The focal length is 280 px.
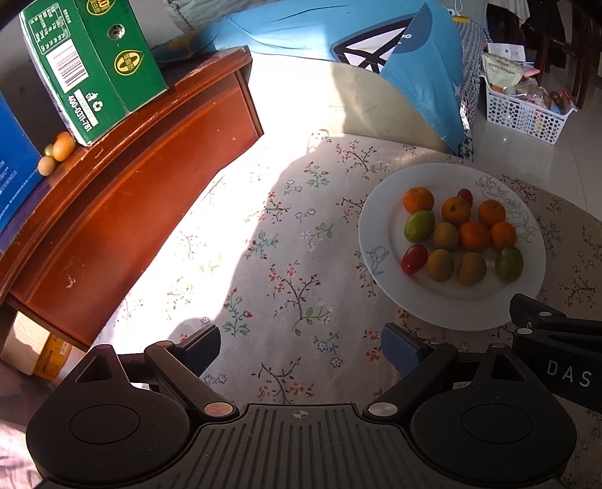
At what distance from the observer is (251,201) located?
353 millimetres

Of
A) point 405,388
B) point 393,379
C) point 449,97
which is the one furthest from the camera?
point 449,97

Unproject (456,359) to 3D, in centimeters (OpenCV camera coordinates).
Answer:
(5.7, 3.6, 8.7)

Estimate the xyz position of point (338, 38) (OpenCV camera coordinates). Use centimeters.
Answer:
(4.5, -27.2, 26.5)

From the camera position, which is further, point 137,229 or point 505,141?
point 505,141

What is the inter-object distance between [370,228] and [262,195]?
0.154 metres

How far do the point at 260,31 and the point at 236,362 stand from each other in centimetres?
42.4

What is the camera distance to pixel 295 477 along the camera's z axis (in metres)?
0.038

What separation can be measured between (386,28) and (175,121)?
0.928 ft

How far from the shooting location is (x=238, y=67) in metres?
0.338

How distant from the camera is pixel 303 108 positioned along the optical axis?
388mm

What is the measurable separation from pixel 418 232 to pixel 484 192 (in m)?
0.116

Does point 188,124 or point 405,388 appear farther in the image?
point 188,124

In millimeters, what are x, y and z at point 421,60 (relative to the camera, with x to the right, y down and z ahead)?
(136, -226, 238)

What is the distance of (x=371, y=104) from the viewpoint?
32.6cm

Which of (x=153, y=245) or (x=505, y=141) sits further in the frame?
(x=505, y=141)

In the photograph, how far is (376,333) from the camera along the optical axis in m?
0.228

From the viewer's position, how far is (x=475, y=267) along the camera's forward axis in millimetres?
209

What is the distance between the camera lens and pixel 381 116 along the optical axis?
0.333 meters

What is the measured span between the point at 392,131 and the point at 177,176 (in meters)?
0.301

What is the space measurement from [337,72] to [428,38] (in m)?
0.133

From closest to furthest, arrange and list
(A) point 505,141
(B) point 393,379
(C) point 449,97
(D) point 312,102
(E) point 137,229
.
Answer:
(B) point 393,379 → (C) point 449,97 → (E) point 137,229 → (D) point 312,102 → (A) point 505,141

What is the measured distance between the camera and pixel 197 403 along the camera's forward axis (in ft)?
0.204
